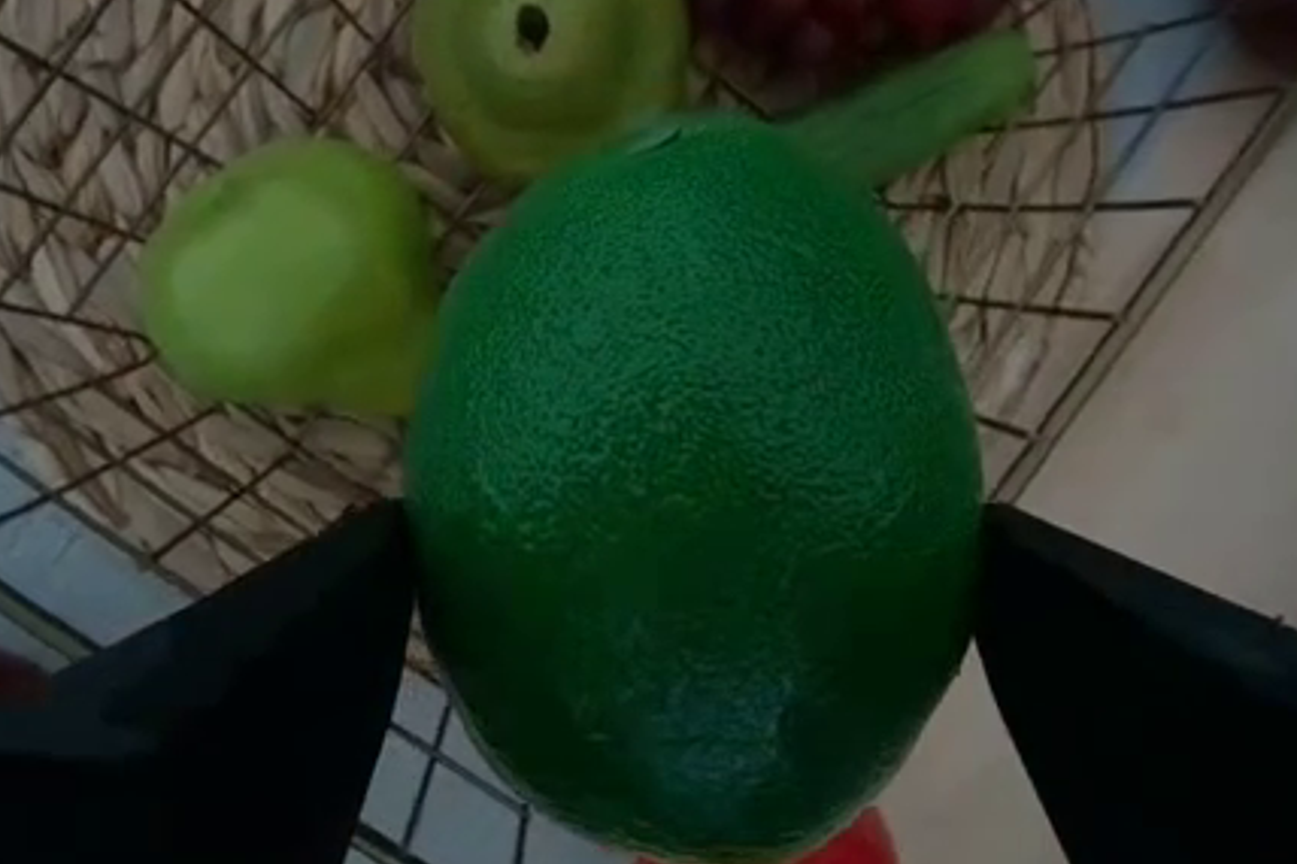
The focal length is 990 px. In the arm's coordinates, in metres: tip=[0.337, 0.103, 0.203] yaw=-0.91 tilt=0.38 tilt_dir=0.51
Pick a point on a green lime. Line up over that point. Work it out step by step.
Green lime: at (692, 483)
Spot straight below the gripper: (706, 559)
Error right in the image ≈ -0.004 m
Error up in the image ≈ 0.009 m
Image right, in the arm's axes = (cos(yaw), sin(yaw)) = (cos(-0.91), sin(-0.91)) = (0.614, -0.790)
Image up, in the arm's axes = (-sin(yaw), cos(yaw)) = (0.790, 0.614)
Move = error right * image right + error up * image up = -0.004 * (0.614, -0.790) + 0.009 * (0.790, 0.614) = (0.005, 0.009) m
Goal = tip + move = (0.337, 0.103) + (0.005, 0.009) = (0.342, 0.112) m
Length of the move = sqrt(0.005^2 + 0.009^2) = 0.010 m
Lined up before moving (within 0.02 m)? 0.010 < 0.02, so yes
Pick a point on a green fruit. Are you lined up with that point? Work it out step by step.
Green fruit: at (283, 274)
Spot straight below the gripper: (706, 559)
Error right in the image ≈ -0.083 m
Error up in the image ≈ 0.049 m
Image right, in the arm's axes = (cos(yaw), sin(yaw)) = (cos(-0.91), sin(-0.91)) = (0.614, -0.790)
Image up, in the arm's axes = (-sin(yaw), cos(yaw)) = (0.790, 0.614)
Move = error right * image right + error up * image up = -0.083 * (0.614, -0.790) + 0.049 * (0.790, 0.614) = (-0.012, 0.096) m
Goal = tip + move = (0.337, 0.103) + (-0.012, 0.096) = (0.325, 0.199) m
Length of the move = sqrt((-0.012)^2 + 0.096^2) = 0.097 m
Lined up (within 0.02 m)? 0.097 >= 0.02, so no
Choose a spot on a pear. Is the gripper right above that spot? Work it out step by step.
Pear: at (543, 16)
Spot straight below the gripper: (706, 559)
Error right in the image ≈ -0.020 m
Error up in the image ≈ 0.102 m
Image right, in the arm's axes = (cos(yaw), sin(yaw)) = (cos(-0.91), sin(-0.91)) = (0.614, -0.790)
Image up, in the arm's axes = (-sin(yaw), cos(yaw)) = (0.790, 0.614)
Move = error right * image right + error up * image up = -0.020 * (0.614, -0.790) + 0.102 * (0.790, 0.614) = (0.068, 0.078) m
Goal = tip + move = (0.337, 0.103) + (0.068, 0.078) = (0.405, 0.181) m
Length of the move = sqrt(0.068^2 + 0.078^2) = 0.103 m
Lined up (within 0.02 m)? 0.103 >= 0.02, so no
